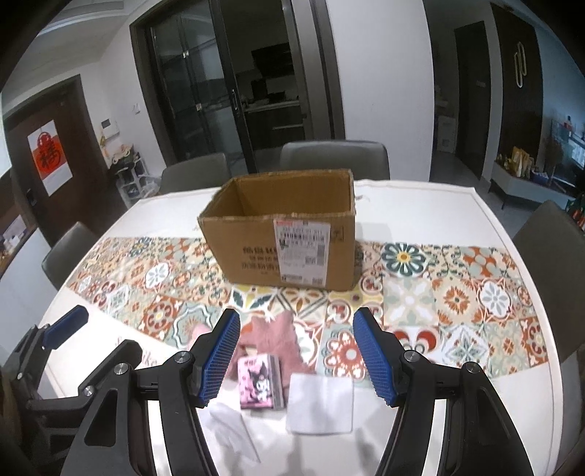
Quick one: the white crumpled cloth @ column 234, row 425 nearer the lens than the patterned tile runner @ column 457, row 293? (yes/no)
yes
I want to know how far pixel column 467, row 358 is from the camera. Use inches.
9.0
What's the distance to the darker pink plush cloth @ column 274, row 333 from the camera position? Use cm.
30.9
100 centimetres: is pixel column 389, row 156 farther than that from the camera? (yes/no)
yes
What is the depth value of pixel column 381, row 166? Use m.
0.624
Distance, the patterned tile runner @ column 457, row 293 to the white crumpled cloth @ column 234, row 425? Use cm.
39.7
